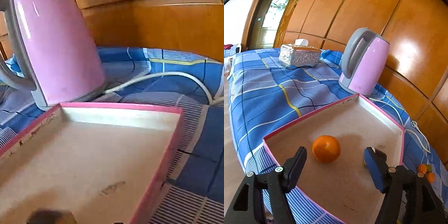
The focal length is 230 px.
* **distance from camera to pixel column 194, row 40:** 445 mm
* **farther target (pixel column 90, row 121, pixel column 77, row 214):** pixel column 90, row 121
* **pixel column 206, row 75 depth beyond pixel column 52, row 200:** 206 mm
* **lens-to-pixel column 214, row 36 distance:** 418 mm
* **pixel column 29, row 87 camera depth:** 375 mm
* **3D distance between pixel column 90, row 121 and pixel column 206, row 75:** 242 mm
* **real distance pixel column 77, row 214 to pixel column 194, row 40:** 408 mm
